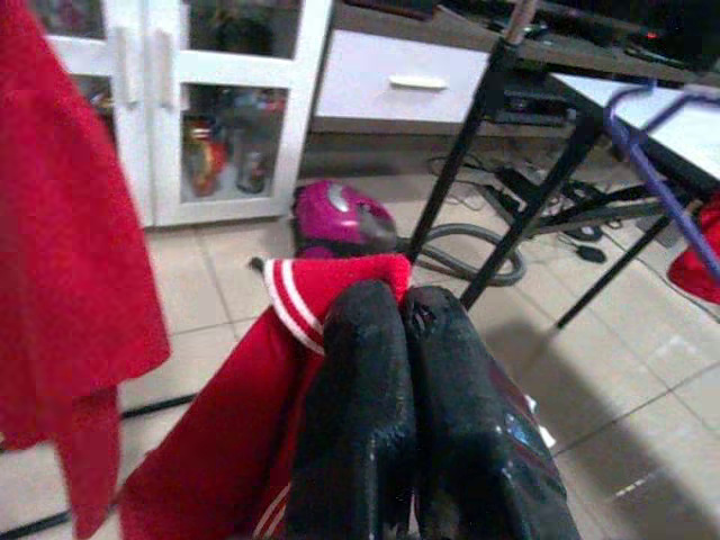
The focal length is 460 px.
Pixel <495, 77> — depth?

59.7 cm

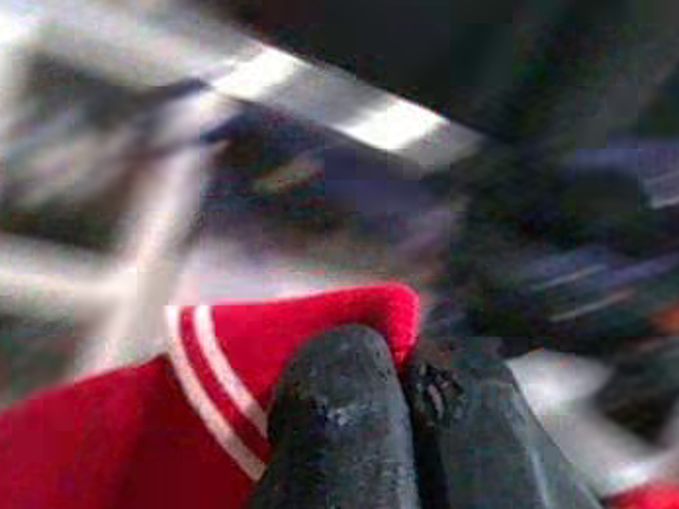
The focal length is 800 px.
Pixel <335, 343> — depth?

8.4 cm

